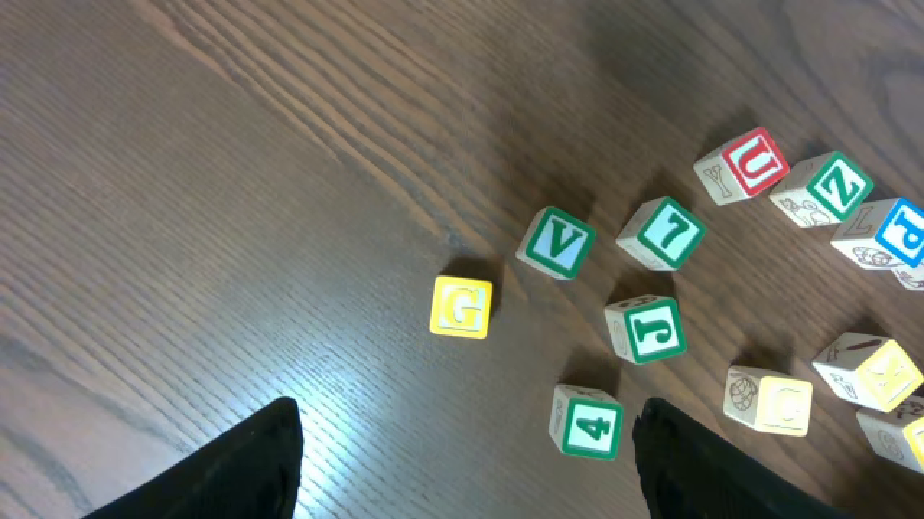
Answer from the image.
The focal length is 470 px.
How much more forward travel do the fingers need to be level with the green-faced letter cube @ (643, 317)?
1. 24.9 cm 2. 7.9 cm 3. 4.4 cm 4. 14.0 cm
4

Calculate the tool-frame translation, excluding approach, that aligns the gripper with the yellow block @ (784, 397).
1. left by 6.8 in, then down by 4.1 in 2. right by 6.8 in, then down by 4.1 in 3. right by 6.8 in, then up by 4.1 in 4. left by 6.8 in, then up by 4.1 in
2

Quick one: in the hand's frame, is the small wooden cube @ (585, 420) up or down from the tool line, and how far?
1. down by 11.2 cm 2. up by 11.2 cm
1

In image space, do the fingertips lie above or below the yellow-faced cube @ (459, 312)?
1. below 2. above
1

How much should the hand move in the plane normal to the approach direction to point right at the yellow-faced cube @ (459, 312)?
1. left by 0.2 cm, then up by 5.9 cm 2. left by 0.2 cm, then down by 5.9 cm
2

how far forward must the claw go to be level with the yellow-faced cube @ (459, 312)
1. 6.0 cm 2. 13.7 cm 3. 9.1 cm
2

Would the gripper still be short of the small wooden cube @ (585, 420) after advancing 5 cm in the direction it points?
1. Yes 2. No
1

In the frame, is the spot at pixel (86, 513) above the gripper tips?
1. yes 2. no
2

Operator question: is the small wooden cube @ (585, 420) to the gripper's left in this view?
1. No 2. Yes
1

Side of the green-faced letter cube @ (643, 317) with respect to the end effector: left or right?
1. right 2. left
1

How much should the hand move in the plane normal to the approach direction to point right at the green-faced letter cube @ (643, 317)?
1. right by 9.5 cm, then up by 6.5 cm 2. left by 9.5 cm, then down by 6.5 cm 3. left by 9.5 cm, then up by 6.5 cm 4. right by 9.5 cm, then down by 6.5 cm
4

